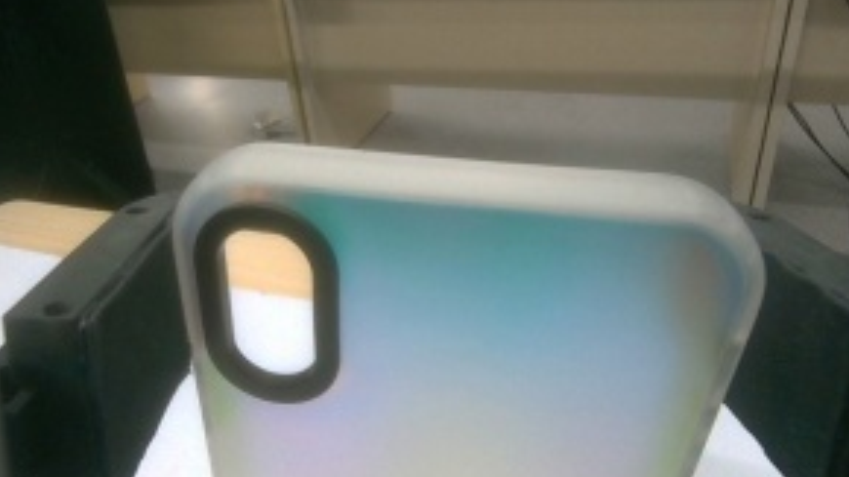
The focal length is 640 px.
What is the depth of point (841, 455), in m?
0.073
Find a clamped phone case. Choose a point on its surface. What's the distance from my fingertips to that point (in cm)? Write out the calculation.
Where the fingertips would meet: pixel (427, 219), depth ≈ 11.2 cm
Clamped phone case: pixel (475, 343), depth ≈ 7.7 cm
Ahead = object depth − fingertip depth = 7.7 − 11.2 = -3.5 cm
Right of the fingertips ≈ 0.3 cm
Down from the fingertips ≈ 1.3 cm
Total distance = √(ahead² + right² + down²) = √((-3.5)² + 0.3² + 1.3²) = 3.7 cm
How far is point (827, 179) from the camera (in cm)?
164.5
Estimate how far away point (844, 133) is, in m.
1.780
